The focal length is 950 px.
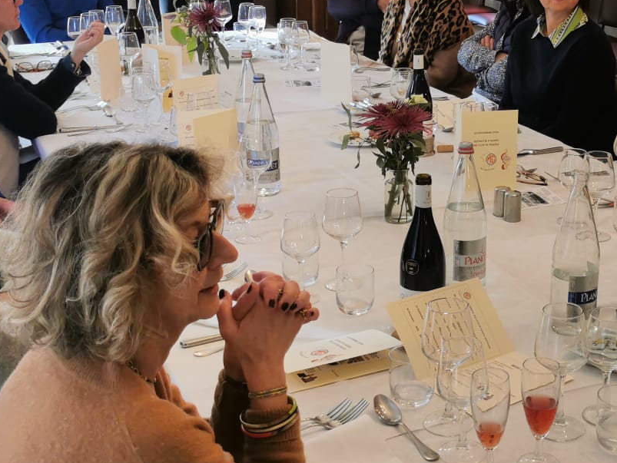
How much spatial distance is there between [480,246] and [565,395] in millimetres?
462

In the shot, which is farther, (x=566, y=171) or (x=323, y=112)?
(x=323, y=112)

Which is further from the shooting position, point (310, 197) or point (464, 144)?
point (310, 197)

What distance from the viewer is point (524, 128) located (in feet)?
10.2

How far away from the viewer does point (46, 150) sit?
3181 mm

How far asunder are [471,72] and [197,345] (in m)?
2.83

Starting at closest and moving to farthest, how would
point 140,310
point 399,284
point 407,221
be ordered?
point 140,310
point 399,284
point 407,221

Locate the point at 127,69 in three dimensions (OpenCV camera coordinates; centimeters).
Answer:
(-72, -66, 398)

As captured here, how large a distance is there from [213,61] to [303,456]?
2851 millimetres

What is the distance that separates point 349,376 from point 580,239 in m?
0.57

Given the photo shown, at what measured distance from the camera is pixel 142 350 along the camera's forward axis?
1262 mm

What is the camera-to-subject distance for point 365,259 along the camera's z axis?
2109mm

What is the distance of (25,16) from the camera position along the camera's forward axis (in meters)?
5.26

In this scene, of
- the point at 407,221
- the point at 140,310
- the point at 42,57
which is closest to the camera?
the point at 140,310

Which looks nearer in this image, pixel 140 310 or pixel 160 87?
pixel 140 310

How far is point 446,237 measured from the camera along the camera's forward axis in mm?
2104

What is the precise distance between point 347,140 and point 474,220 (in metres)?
1.08

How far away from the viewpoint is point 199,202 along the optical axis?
128cm

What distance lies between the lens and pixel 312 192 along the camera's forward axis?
2.58 metres

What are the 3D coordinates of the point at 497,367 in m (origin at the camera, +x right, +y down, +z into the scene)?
(0.32, 0.23, 1.58)

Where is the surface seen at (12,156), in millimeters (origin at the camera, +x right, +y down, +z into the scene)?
(-977, -259, 3387)

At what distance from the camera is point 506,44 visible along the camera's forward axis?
4100 mm

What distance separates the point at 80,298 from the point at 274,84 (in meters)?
2.81
